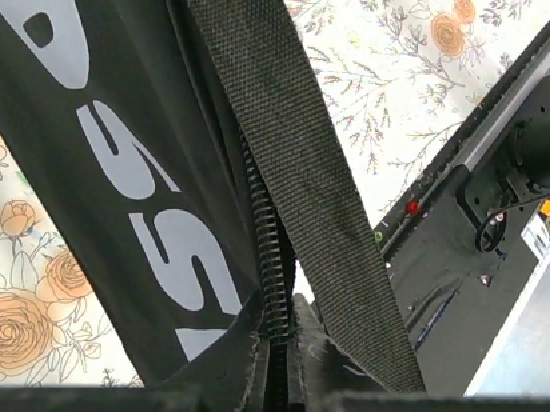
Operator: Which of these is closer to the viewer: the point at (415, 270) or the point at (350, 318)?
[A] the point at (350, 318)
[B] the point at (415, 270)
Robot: [A]
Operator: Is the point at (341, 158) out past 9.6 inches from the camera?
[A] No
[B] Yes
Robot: [A]
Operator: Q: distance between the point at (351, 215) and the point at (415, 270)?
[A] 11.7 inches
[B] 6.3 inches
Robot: [A]
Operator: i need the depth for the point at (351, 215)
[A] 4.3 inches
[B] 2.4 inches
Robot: [A]
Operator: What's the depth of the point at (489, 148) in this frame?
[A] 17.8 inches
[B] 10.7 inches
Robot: [A]
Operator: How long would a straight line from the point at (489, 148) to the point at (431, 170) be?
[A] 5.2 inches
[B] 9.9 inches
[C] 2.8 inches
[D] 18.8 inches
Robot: [C]
